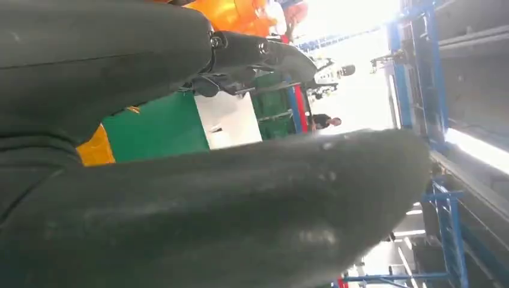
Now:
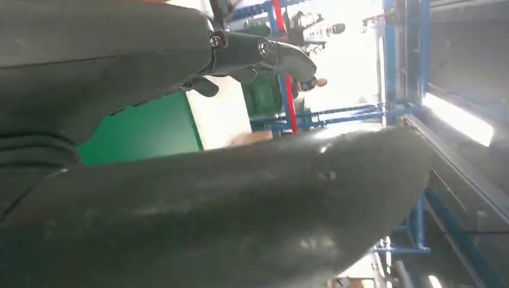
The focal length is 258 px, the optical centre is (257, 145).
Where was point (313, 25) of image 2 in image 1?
[323, 69]
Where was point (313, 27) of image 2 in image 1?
[323, 71]
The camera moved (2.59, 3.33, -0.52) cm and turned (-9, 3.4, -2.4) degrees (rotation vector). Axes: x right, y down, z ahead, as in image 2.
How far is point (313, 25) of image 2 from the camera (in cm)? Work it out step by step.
Match in image 1: (323, 69)
Lens distortion: small
Without the rotation = (323, 69) rotated by (9, -3.4, 2.4) degrees = (314, 27)
Disparity in y = 27 − 25 = 2 px, too small to triangulate
Depth ≈ 424.9 cm
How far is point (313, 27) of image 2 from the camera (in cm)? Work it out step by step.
Match in image 1: (323, 71)
Lens distortion: small
Without the rotation = (323, 71) rotated by (9, -3.4, 2.4) degrees = (314, 29)
Disparity in y = 29 − 27 = 2 px, too small to triangulate
Depth ≈ 426.8 cm
